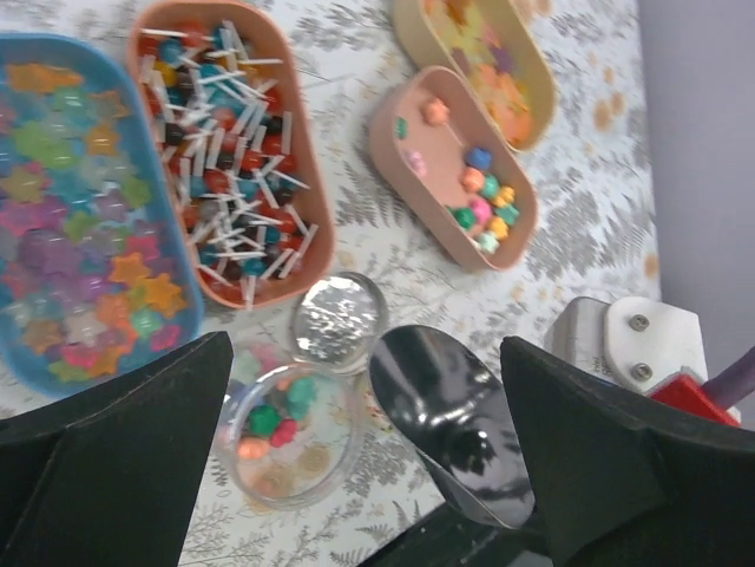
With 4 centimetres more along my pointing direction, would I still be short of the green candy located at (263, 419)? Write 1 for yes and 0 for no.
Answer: 1
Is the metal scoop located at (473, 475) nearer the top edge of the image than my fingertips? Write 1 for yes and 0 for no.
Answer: 0.
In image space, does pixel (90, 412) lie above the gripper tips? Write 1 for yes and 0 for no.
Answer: 0.
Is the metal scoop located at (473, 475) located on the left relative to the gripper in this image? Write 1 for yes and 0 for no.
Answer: 0
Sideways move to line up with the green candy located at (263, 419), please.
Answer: My estimate is 7.4 centimetres to the left.
